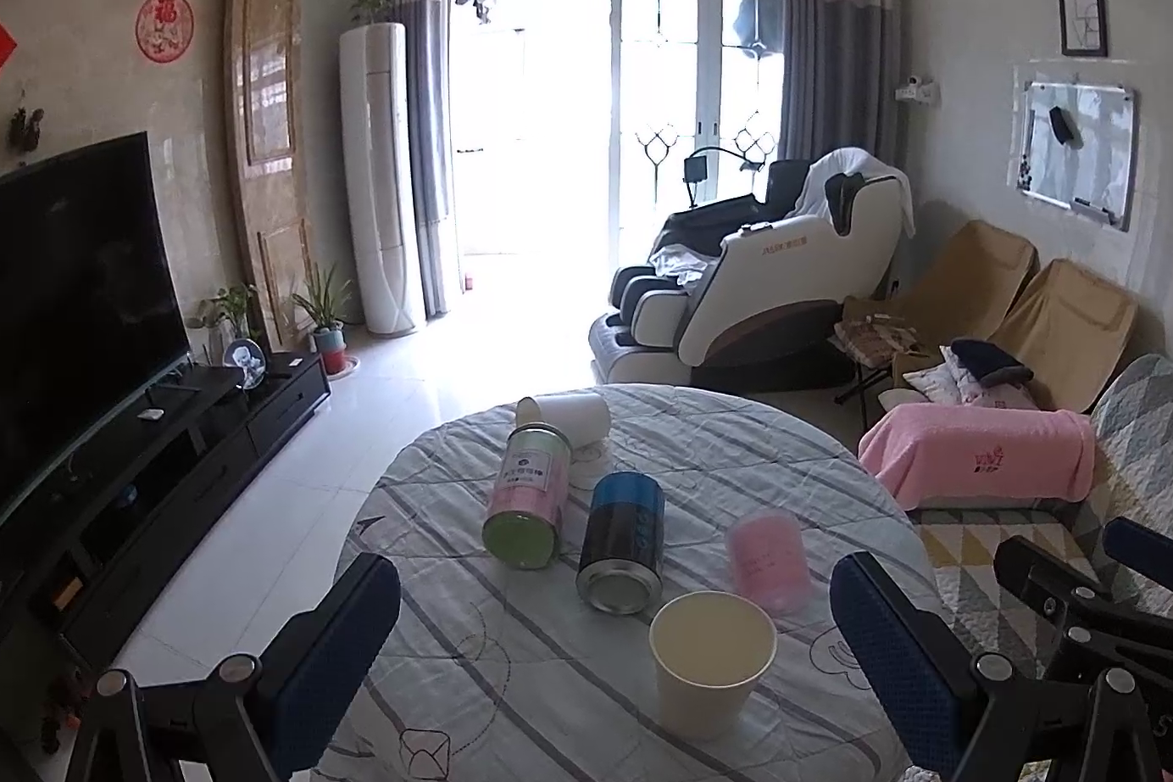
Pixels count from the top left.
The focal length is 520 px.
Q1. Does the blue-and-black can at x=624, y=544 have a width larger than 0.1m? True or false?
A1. false

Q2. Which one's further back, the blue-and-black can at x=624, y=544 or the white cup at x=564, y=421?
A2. the white cup

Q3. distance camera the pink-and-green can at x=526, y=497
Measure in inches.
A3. 16.4in

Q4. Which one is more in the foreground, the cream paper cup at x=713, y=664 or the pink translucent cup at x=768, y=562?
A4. the cream paper cup

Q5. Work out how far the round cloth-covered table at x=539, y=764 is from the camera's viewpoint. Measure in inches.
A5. 10.8in

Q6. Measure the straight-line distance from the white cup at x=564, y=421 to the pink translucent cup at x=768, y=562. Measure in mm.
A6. 262mm

